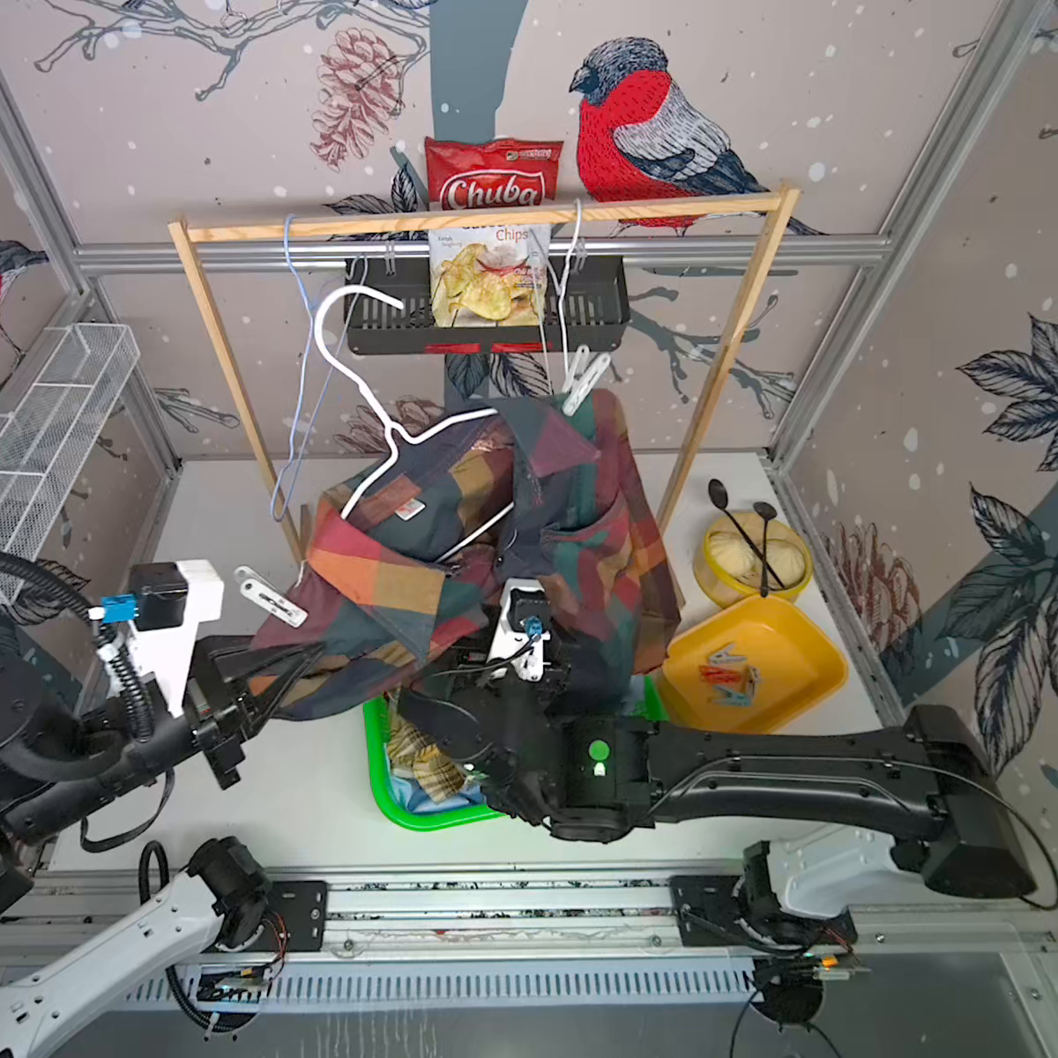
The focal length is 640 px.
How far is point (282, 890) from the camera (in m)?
0.76
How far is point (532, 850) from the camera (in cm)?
80.4
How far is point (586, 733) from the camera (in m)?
0.51
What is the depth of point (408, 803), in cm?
77.6
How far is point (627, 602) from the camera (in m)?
0.69
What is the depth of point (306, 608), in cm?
44.8
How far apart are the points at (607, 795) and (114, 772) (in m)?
0.34
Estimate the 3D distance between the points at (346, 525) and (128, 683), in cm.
15.9
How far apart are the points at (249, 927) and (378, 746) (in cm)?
22.5
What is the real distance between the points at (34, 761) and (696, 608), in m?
0.93
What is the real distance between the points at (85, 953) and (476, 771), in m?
0.39
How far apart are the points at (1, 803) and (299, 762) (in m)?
0.57
